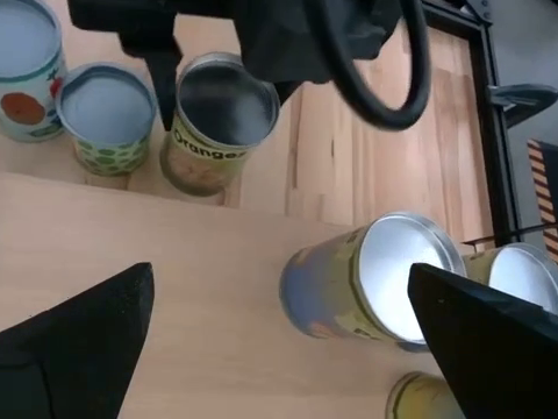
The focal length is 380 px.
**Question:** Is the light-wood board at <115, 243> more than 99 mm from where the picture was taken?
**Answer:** yes

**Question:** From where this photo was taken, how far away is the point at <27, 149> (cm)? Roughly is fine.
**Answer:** around 27 cm

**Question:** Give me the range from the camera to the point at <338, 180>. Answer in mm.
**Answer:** around 373 mm

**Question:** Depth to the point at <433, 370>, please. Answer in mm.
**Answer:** around 306 mm

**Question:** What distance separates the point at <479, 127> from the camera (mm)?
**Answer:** around 475 mm

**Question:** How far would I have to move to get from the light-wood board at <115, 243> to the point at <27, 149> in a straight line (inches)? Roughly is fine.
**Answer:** around 4 in

